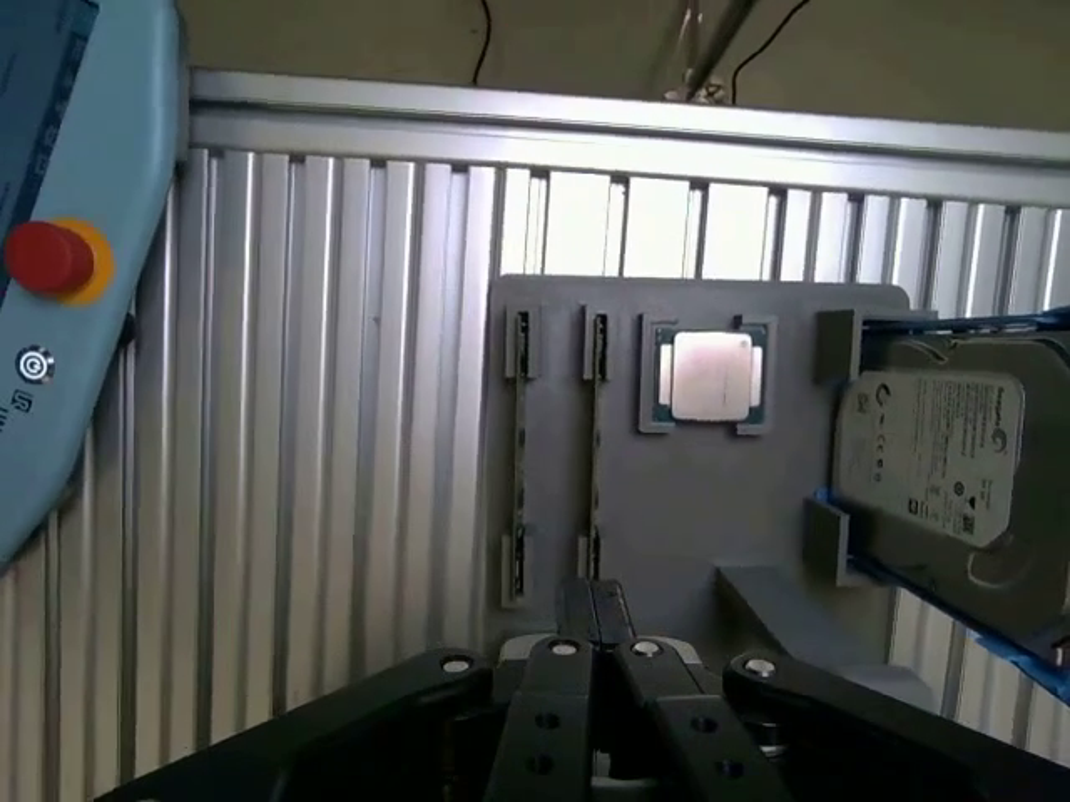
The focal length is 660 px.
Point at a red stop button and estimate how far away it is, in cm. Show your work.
Location: (45, 258)
Edge pixels: (48, 223), (48, 293)
Apparent span = 293 - 223 = 70 px
True span ≈ 2.8 cm
Distance from the camera = focal length * true span / apparent span = 660 * 2.8 / 70 = 26.4 cm
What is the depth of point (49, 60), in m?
0.278
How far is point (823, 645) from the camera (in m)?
0.231
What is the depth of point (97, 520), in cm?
33.5
